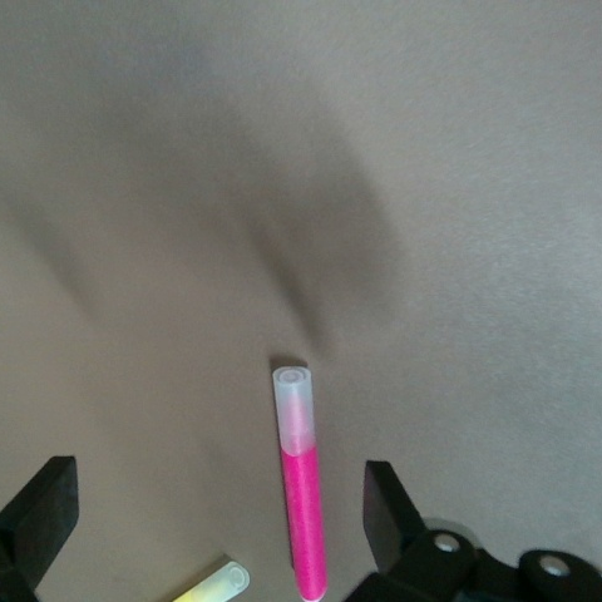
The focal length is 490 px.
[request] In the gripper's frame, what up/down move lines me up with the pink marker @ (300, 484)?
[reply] down 0.9 in
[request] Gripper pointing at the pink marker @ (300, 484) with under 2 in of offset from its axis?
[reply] yep
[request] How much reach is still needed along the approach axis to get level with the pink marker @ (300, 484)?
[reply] 2.0 in
